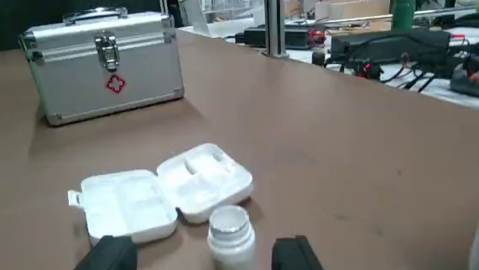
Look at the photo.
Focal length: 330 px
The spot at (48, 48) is one hundred thirty-one millimetres above the tabletop.
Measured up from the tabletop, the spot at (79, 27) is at one hundred fifty-five millimetres.
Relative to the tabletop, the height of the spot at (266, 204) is zero millimetres.
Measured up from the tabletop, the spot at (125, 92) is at thirty-six millimetres.
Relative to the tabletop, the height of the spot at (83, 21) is one hundred sixty-two millimetres.
